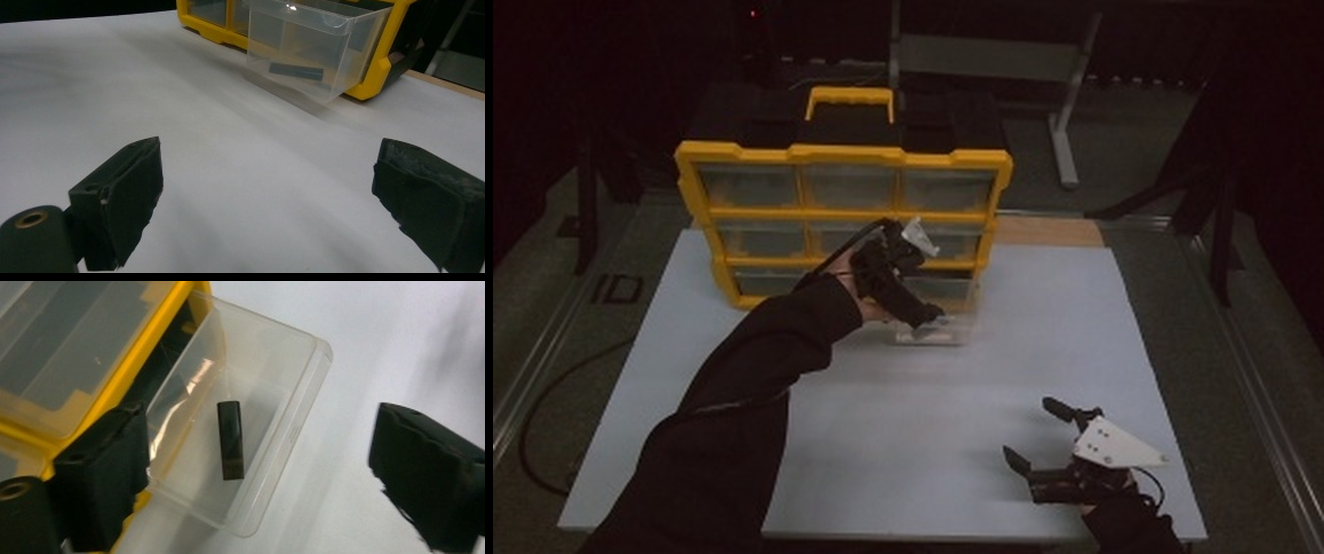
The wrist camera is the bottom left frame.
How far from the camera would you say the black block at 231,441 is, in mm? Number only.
222
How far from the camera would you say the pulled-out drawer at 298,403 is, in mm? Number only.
157
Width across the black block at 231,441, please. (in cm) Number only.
1.6
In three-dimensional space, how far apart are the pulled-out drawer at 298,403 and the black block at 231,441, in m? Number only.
0.080
